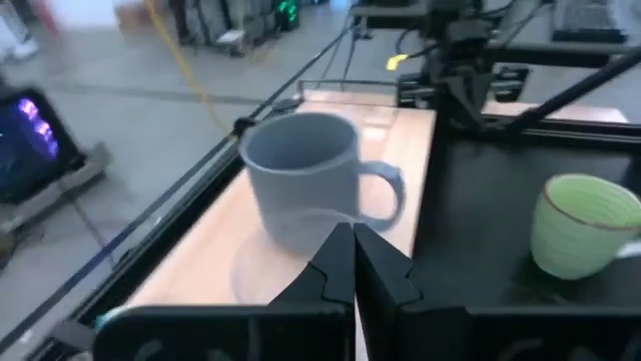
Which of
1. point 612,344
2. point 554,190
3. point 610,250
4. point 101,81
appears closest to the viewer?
point 612,344

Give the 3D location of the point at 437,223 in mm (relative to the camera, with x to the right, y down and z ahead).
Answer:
(168, 58, 476)

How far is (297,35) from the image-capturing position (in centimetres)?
470.5

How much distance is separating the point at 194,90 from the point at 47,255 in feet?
7.075

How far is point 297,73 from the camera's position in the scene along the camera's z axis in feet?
11.517

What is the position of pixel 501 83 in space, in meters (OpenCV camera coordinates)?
(0.249, -0.140, 0.451)

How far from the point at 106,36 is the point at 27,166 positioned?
4465mm

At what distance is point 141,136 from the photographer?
103.63 inches

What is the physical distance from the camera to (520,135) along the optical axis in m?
0.625

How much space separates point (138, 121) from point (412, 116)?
3.031m

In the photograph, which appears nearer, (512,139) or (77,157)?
(512,139)

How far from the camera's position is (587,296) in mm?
366

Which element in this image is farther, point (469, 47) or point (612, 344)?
point (469, 47)

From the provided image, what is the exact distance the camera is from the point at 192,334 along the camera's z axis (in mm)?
35

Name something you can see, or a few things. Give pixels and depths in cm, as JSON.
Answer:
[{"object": "grey-blue mug", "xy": [299, 181], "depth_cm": 20.8}]

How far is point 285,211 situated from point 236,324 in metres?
0.191

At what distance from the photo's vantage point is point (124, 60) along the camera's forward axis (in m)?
4.330

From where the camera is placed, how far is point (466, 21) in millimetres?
431
